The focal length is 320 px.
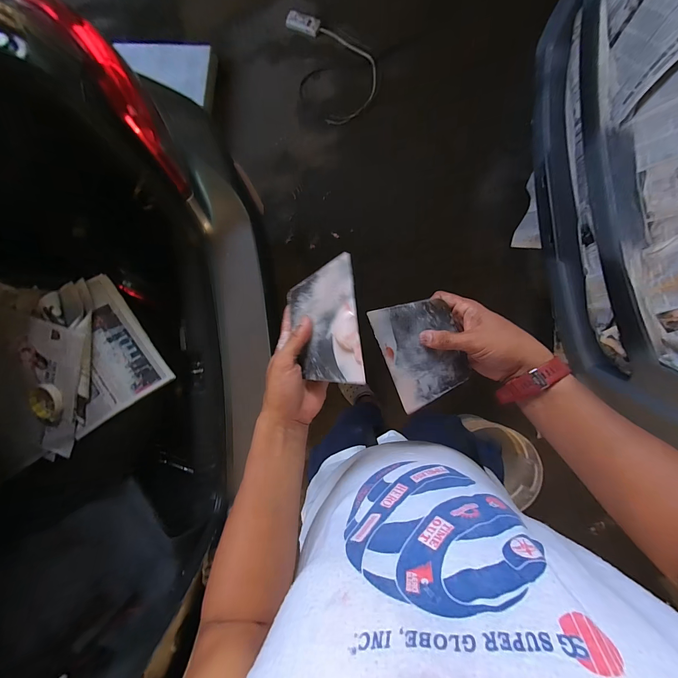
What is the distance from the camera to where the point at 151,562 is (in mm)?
871

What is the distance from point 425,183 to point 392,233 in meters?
0.229

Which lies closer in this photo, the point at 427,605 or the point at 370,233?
the point at 427,605

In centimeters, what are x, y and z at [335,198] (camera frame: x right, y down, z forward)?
(-2.0, -63.8, 143.0)

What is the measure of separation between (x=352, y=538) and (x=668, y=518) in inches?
11.59

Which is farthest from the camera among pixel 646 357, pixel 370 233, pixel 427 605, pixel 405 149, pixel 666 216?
pixel 370 233

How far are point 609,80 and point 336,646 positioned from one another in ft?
3.397

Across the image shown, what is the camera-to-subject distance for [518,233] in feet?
3.718

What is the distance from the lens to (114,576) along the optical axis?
79.9 centimetres

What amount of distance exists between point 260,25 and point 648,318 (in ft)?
6.338

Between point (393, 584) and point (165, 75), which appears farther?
point (165, 75)

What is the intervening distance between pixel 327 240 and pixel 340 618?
1.400 m

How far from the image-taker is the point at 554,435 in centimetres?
36.0

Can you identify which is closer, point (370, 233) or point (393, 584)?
point (393, 584)

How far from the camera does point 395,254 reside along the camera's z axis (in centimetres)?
139.8

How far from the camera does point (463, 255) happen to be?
1.273m

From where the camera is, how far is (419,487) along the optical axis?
0.359 meters

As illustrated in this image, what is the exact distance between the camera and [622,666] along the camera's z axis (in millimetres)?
178

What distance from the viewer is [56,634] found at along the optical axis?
0.684 metres

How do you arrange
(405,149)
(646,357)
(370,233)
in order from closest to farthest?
(646,357) < (405,149) < (370,233)

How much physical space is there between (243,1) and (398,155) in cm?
105.6

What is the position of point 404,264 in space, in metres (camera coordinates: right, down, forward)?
(0.283, -0.329, 1.388)

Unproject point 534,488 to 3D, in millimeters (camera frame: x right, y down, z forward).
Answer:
(673, 512, 1115)
